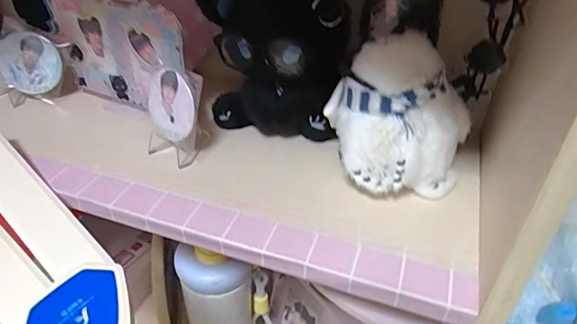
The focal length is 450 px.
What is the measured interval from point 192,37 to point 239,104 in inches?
4.66

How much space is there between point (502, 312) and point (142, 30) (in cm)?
33.1

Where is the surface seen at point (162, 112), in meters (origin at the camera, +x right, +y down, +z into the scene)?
(-0.101, -0.039, 0.361)

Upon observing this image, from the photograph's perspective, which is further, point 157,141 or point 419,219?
point 157,141

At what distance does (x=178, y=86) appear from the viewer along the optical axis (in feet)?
1.124

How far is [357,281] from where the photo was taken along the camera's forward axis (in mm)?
283

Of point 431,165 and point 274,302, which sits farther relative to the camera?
point 274,302

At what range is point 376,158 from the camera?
31.4 cm

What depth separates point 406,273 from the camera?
28.4 cm

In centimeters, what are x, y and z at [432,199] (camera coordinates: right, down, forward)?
(10.9, 2.8, 34.2)

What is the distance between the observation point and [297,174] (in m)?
0.368

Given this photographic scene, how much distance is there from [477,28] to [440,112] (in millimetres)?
78

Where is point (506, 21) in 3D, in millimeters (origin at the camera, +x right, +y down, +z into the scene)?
(156, -101, 323)

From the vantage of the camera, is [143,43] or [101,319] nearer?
[101,319]

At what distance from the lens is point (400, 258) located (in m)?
0.295

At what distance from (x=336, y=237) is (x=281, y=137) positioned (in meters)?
0.129

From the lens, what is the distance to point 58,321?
26.7 cm

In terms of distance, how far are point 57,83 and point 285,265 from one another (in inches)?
11.72

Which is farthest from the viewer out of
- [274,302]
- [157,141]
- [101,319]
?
[274,302]

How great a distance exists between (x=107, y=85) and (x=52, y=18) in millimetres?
132

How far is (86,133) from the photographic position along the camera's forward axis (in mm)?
417

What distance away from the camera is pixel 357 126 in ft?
1.050

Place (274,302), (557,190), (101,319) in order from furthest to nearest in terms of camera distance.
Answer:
(274,302)
(101,319)
(557,190)
